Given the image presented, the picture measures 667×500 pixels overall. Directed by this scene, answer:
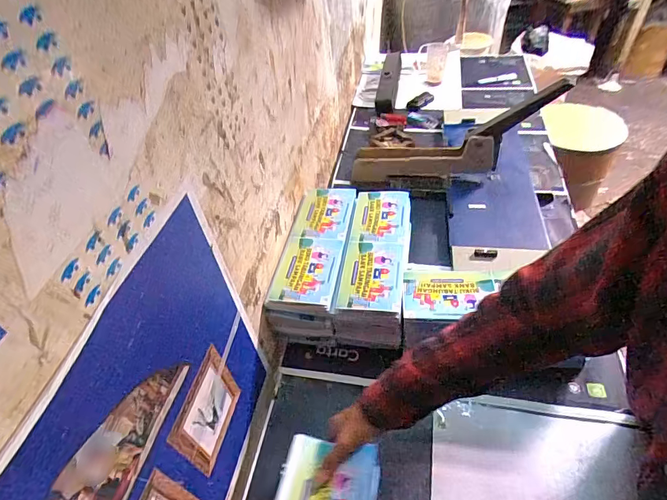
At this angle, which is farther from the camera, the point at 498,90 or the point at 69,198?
the point at 498,90

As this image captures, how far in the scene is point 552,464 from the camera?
1.962ft

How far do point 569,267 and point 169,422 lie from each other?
0.46m

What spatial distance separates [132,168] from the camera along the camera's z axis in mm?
350

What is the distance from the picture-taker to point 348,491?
0.49 m

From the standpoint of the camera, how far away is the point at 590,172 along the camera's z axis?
1.62m

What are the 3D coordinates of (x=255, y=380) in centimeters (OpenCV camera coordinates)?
(-13.4, 22.5, 68.1)

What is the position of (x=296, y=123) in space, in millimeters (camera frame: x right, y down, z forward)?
(-77, -262, 819)

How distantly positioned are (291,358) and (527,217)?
30.97 inches

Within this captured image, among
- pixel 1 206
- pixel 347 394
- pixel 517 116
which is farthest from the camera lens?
pixel 517 116

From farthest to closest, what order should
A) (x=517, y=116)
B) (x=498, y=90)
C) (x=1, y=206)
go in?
(x=498, y=90)
(x=517, y=116)
(x=1, y=206)

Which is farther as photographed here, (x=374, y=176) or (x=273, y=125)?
(x=374, y=176)

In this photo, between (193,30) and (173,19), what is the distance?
0.04 m

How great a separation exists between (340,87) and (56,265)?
3.409ft

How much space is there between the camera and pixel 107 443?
13.50 inches

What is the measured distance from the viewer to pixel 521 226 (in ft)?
3.71

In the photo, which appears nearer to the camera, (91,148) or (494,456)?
(91,148)

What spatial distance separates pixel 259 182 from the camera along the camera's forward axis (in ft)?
2.10

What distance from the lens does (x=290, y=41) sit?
27.55 inches

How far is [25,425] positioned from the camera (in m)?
0.27

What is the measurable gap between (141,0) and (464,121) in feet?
3.71

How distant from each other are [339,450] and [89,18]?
20.60 inches

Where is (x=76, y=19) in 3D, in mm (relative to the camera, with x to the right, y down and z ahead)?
(-182, -162, 280)
